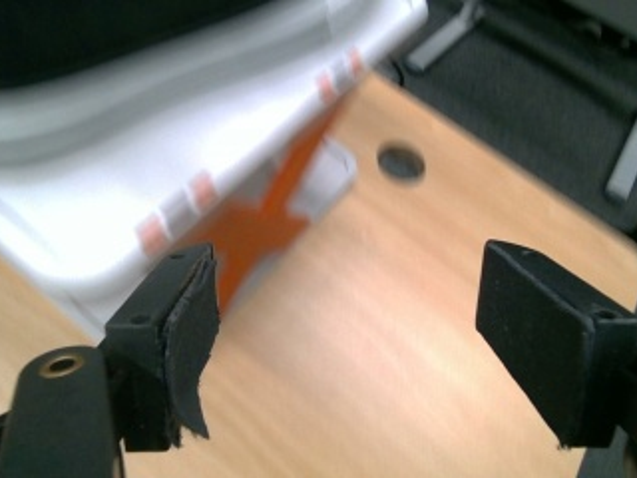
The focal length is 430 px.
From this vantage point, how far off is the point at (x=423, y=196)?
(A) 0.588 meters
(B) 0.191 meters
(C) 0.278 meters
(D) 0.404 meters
D

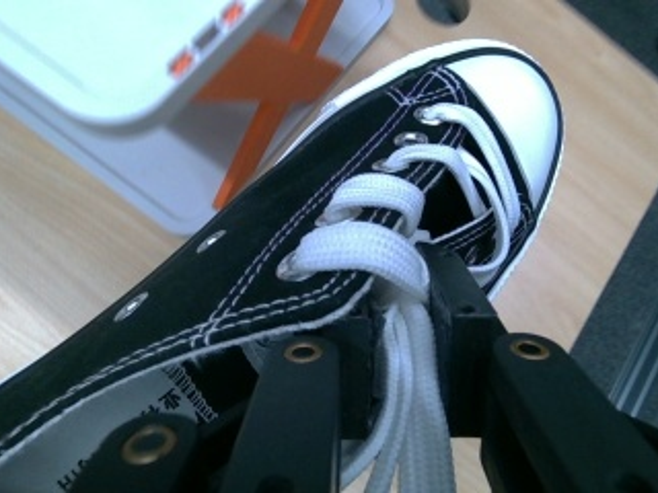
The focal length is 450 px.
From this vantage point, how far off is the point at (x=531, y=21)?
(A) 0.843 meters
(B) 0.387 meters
B

